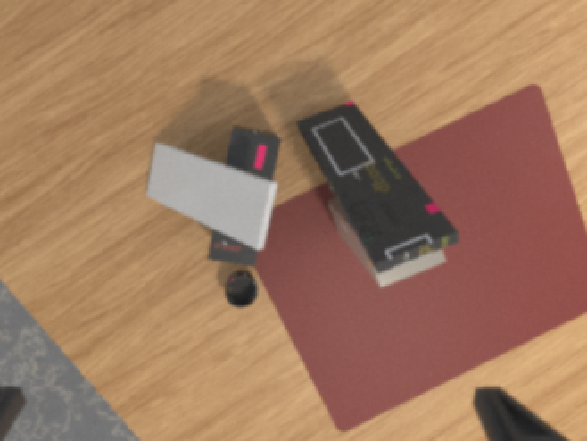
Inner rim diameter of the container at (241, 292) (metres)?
0.033
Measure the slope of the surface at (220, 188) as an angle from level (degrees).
46
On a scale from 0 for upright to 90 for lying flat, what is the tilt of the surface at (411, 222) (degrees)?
29
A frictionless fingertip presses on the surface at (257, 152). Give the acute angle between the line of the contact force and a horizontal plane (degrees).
90
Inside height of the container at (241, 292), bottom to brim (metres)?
0.016
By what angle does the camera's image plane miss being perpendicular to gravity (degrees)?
17
